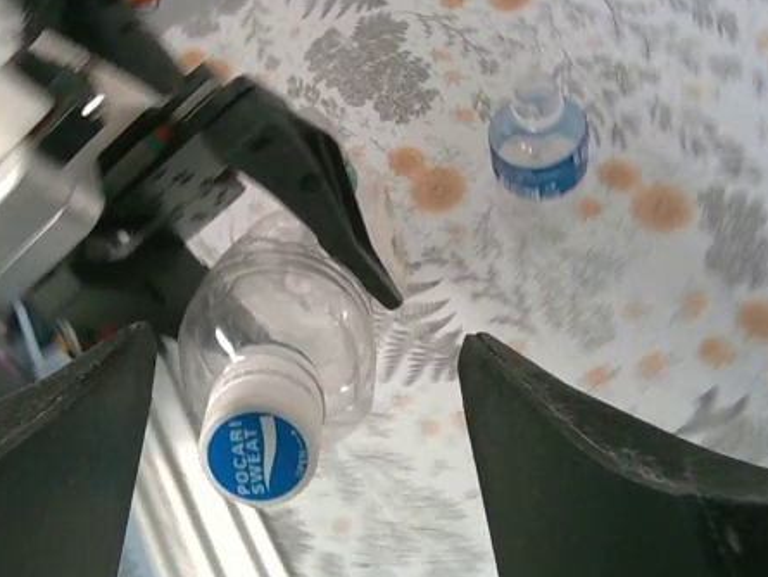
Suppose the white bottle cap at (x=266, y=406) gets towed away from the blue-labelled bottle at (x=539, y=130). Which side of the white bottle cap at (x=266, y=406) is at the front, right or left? Left.
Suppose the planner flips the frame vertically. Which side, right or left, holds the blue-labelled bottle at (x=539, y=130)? Right.
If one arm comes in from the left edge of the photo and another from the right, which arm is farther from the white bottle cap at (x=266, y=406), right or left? Right.
